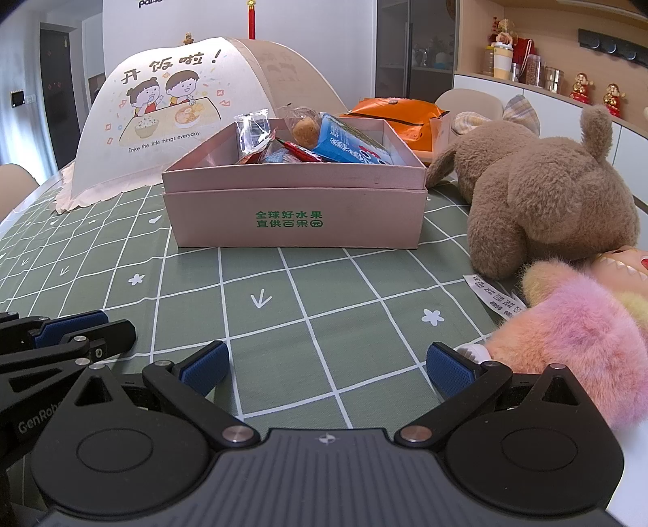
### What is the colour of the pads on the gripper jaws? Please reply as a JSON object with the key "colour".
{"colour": "blue"}

### How much distance separates the camera from the brown plush bear at column 543, row 194? In meters, please. Reply in plain English.
Roughly 0.139 metres from the viewpoint.

### Tell me the distance from the viewpoint to the surface at column 193, row 76. In meters, please. Reply in plain English.
Close to 0.367 metres.

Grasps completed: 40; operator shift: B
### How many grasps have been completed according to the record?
According to the record, 40 grasps have been completed.

### Estimate depth: the orange bag at column 399, row 111. In meters, please. Reply in plain English.
Close to 0.366 metres.

### Which of the pink box at column 295, row 219 and the pink fluffy toy at column 579, row 345 is the camera farther from? Reply in plain English.
The pink box sits farther back.

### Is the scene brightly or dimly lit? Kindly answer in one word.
Brightly

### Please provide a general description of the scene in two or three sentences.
An open box holding assorted packets stands on a table covered with a green checked cloth, with soft toys to the right and a white food cover printed with cartoon children to the left. Black gripper jaws with blue pads occupy the foreground. Cabinets and shelves with small ornaments are visible in the background.

